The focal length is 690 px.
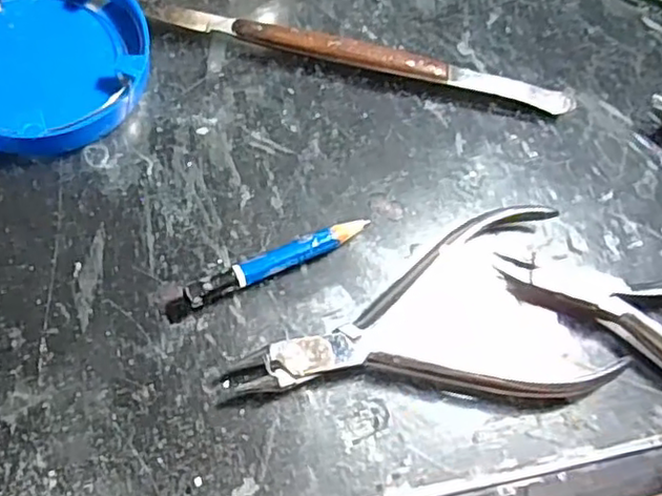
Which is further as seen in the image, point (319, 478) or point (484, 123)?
point (484, 123)

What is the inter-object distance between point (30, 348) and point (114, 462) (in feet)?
0.144

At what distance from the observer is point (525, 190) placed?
0.861ft

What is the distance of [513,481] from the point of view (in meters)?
0.225

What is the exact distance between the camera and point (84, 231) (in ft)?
0.735

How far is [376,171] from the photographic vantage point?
0.836ft

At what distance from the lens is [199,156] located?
24.2 cm

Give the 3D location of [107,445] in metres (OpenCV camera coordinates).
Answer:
(-0.067, 0.059, 0.203)

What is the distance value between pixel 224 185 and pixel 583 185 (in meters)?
0.132

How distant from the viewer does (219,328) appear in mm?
222

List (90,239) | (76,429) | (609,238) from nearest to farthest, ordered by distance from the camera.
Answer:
(76,429)
(90,239)
(609,238)

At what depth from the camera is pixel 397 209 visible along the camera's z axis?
25.1 cm

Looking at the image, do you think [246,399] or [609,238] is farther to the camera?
[609,238]

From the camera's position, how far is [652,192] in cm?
27.2

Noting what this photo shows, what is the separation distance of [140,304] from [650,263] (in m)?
0.177

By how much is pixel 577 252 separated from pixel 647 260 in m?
0.027

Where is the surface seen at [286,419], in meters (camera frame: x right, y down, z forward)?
(-0.015, 0.052, 0.217)

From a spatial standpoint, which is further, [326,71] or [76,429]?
[326,71]

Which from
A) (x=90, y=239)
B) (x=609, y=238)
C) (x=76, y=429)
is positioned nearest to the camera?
(x=76, y=429)

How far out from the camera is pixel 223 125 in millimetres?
248

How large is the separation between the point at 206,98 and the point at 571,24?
0.157 m

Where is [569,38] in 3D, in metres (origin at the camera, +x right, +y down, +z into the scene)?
(0.096, -0.087, 0.294)

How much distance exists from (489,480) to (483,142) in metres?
0.119
